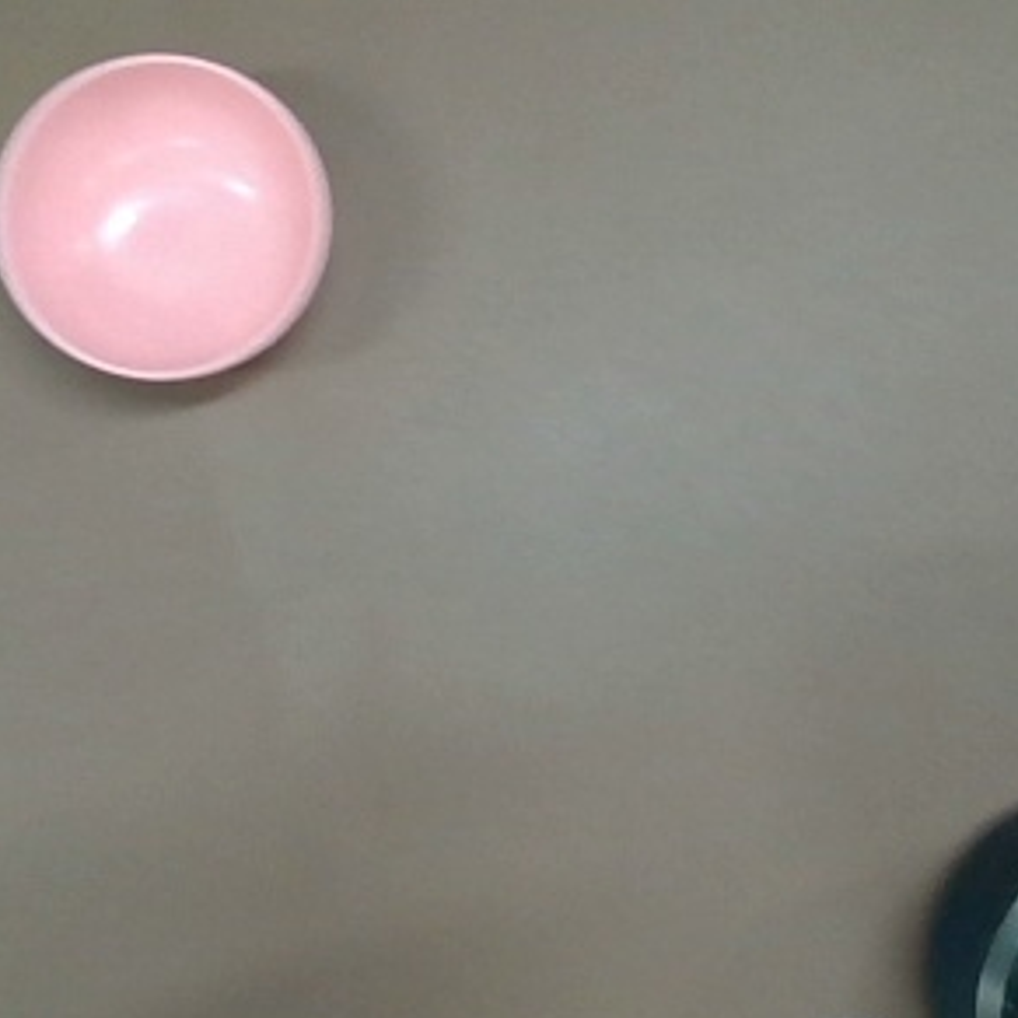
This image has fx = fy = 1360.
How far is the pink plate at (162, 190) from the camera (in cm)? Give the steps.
True size ≈ 13.7 cm
Edge pixels: (160, 57), (160, 379)
Size in the image = 379 - 57 = 322 px
Depth = focal length × true size / size in the image = 1360 × 13.7 / 322 = 57.9 cm
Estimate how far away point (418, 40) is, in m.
0.612
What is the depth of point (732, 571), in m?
0.608
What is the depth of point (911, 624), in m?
0.609
